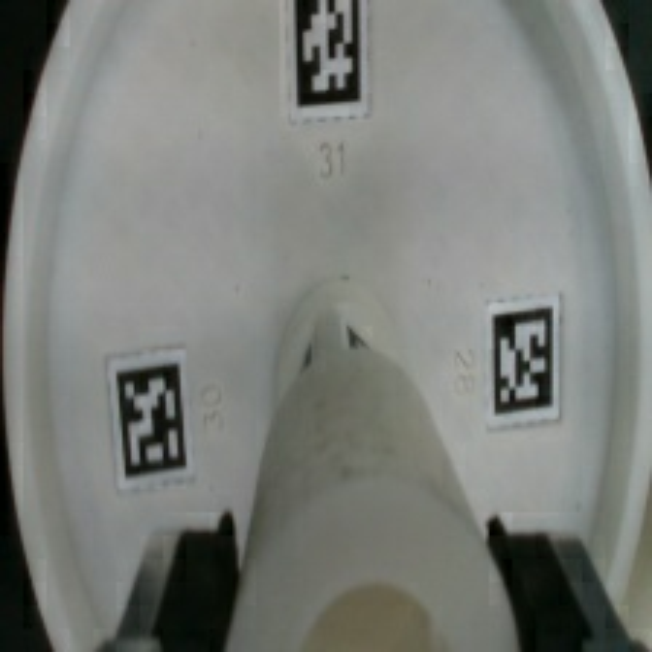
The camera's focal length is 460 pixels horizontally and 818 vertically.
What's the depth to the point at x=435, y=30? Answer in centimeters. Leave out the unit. 16
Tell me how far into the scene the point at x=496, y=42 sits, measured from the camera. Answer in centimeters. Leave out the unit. 16
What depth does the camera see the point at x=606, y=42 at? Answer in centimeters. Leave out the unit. 16
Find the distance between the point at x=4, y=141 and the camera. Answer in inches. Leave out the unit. 6
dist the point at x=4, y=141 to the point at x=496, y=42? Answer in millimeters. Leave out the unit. 173
